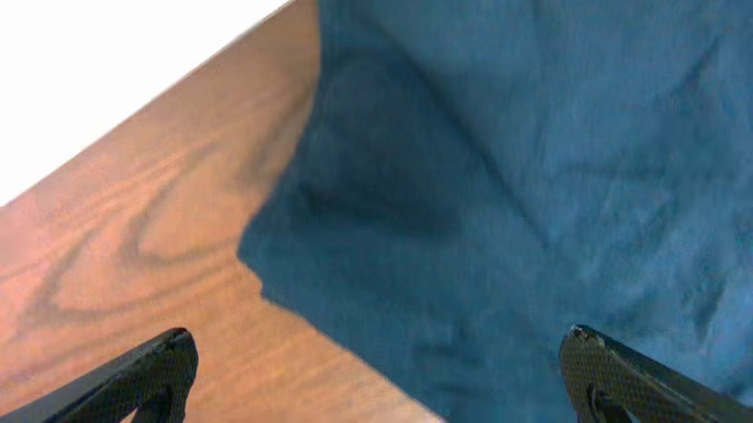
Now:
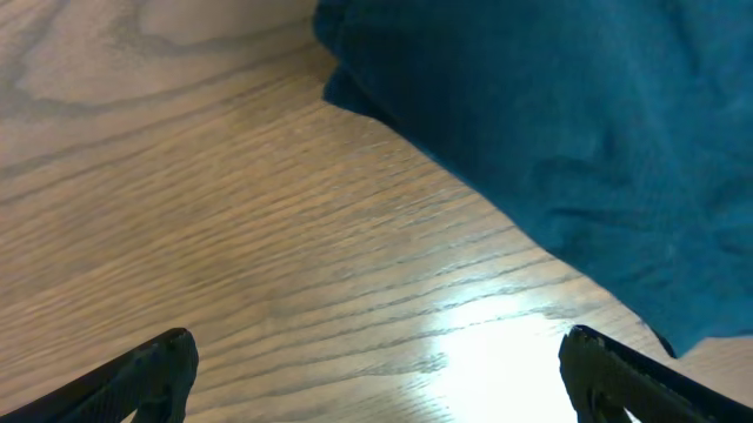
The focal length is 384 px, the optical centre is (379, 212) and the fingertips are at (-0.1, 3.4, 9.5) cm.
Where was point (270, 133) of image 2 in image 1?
[232, 321]
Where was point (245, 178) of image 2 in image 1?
[214, 358]
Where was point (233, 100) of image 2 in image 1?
[205, 296]
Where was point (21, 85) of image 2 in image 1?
[53, 300]
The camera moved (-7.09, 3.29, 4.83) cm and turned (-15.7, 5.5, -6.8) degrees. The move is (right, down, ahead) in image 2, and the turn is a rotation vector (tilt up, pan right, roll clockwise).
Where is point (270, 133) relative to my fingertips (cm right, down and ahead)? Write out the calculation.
Same point in image 1: (232, 321)
Lens distortion: small
Without the rotation = (232, 321) rotated by (15.7, -5.5, 6.8) degrees = (188, 195)
Disparity in x = 188 - 270 = -82 px
Pixels from centre = 188 - 379 = -191 px
Depth = (focal length * move right - pixels from centre * move ahead) / disparity = (384 * (-7.09) - (-191) * 4.83) / (-82) = (-2722.56 - (-922.53)) / (-82) = -1800.03 / (-82) = 22.0 cm
Right of the camera = (x - centre x) * depth / focal length = (270 - 379) * 22.0 / 384 = -6.2 cm
Down from the camera = (y - centre y) * depth / focal length = (133 - 212) * 22.0 / 384 = -4.5 cm
From the fingertips = (right, down, depth) - fingertips = (-6.2, -4.5, 22.0) - (-0.1, 3.4, 9.5) = (-6.1, -7.9, 12.5) cm
Between the fingers? no
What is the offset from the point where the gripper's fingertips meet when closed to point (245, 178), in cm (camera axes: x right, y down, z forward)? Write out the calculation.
Same point in image 1: (214, 358)
Lens distortion: small
Without the rotation = (214, 358) rotated by (15.7, -5.5, 6.8) degrees = (169, 229)
Disparity in x = 169 - 245 = -76 px
Pixels from centre = 169 - 379 = -210 px
Depth = (focal length * move right - pixels from centre * move ahead) / disparity = (384 * (-7.09) - (-210) * 4.83) / (-76) = (-2722.56 - (-1014.3)) / (-76) = -1708.26 / (-76) = 22.5 cm
Right of the camera = (x - centre x) * depth / focal length = (245 - 379) * 22.5 / 384 = -7.9 cm
Down from the camera = (y - centre y) * depth / focal length = (178 - 212) * 22.5 / 384 = -2.0 cm
From the fingertips = (right, down, depth) - fingertips = (-7.9, -2.0, 22.5) - (-0.1, 3.4, 9.5) = (-7.8, -5.4, 13.0) cm
Between the fingers? no
